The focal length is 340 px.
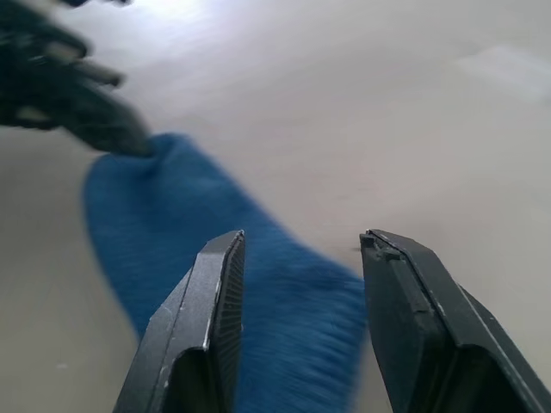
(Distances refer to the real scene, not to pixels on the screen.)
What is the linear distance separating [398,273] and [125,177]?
17.0 cm

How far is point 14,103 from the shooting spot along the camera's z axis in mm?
179

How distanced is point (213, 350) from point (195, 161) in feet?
0.501

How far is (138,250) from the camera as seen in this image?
0.166 m

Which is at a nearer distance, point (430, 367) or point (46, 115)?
point (430, 367)

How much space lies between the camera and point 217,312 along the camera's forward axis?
64mm

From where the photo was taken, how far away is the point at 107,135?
0.601ft

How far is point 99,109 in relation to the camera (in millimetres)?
179

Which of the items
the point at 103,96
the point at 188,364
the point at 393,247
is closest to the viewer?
the point at 188,364

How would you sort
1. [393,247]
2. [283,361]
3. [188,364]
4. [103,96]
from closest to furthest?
[188,364]
[393,247]
[283,361]
[103,96]

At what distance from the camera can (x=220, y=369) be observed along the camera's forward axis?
62 mm

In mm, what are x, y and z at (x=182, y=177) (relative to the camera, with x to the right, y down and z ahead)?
(-49, -16, 190)

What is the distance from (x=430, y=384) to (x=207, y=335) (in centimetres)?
4.2

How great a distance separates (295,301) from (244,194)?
77mm

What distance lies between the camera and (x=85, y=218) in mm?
189

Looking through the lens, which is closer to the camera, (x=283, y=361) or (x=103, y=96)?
(x=283, y=361)

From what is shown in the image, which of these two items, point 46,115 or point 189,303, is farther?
point 46,115

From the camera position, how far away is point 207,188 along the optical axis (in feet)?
0.604

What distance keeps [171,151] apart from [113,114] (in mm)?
37

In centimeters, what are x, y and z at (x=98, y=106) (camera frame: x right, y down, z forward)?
(-9.1, -5.3, 17.8)

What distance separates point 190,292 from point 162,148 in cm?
15.1

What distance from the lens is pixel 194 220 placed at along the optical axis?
0.495ft

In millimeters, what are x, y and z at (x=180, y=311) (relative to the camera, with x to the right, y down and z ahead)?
(-17, 20, 64)
